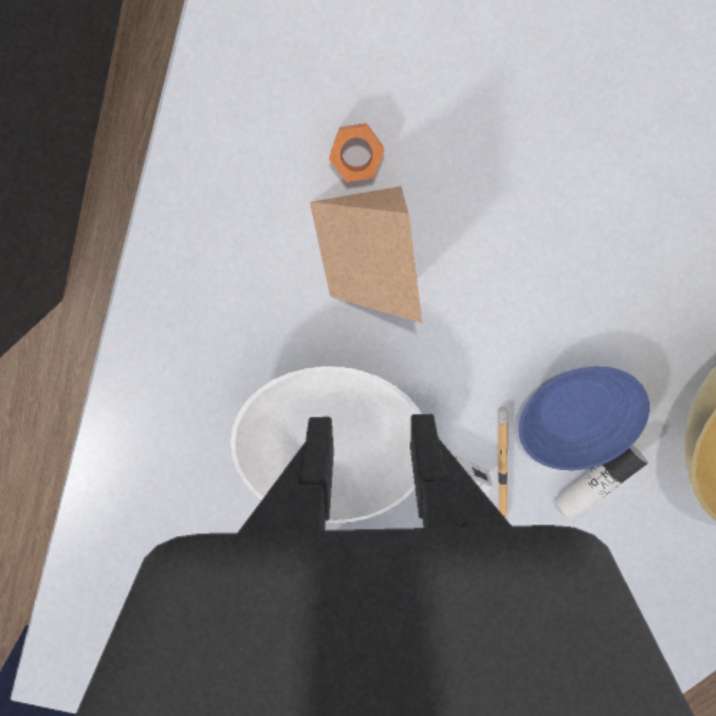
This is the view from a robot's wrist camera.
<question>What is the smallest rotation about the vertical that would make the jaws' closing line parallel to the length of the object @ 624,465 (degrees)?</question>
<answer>51</answer>
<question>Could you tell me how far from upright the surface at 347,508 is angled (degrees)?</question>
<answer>31</answer>
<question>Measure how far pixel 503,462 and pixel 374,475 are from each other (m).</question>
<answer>0.097</answer>
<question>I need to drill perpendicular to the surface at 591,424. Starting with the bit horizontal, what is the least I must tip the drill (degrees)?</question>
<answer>89</answer>
